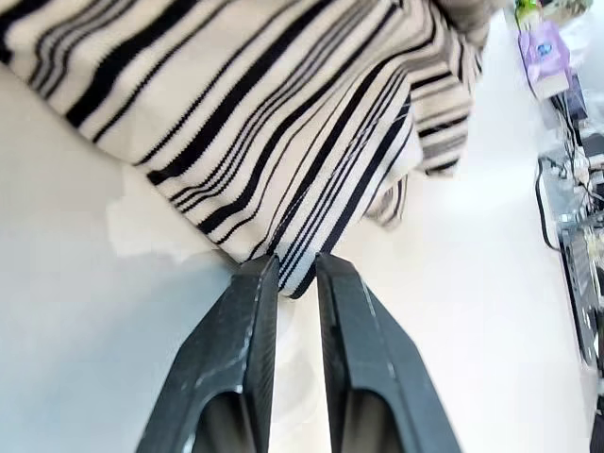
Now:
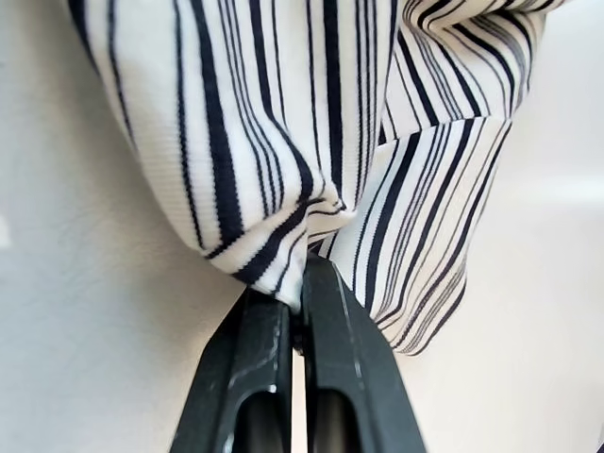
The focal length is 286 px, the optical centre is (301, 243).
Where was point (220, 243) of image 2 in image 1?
moved
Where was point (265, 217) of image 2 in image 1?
moved
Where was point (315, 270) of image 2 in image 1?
on the gripper
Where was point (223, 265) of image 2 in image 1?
moved
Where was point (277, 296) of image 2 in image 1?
moved
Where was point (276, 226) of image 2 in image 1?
moved
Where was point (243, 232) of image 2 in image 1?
moved
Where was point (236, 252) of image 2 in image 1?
moved
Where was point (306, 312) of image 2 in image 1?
on the gripper
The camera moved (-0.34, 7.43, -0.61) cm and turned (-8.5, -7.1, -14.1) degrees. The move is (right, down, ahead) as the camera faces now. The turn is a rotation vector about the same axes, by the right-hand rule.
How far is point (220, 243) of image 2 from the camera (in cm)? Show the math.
In image 1: it moved, so can't triangulate
Depth ≈ 6.3 cm
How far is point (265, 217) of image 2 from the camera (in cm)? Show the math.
In image 1: it moved, so can't triangulate
Depth ≈ 6.6 cm
